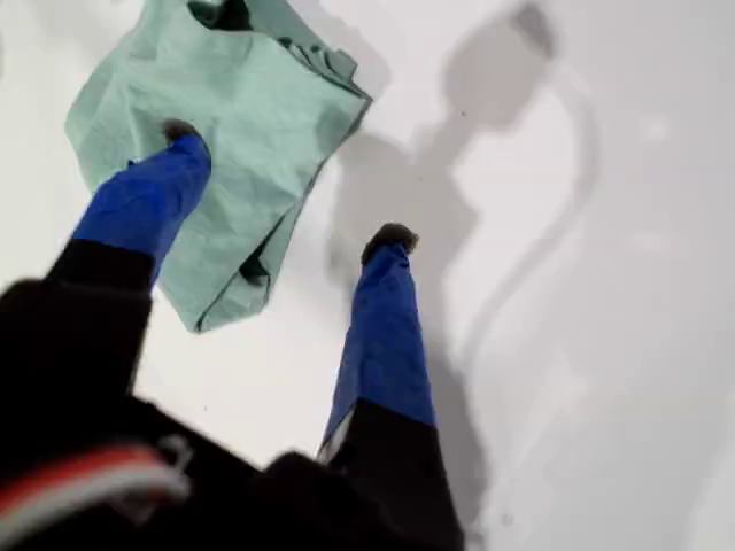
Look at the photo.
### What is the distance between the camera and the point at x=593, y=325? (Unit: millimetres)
283mm

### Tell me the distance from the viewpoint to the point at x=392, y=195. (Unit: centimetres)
29cm

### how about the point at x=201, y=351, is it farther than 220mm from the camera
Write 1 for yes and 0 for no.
1

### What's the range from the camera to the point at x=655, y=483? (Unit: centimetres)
29cm

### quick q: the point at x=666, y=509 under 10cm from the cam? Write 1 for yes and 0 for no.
0

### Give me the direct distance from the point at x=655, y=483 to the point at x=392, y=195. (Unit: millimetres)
201mm

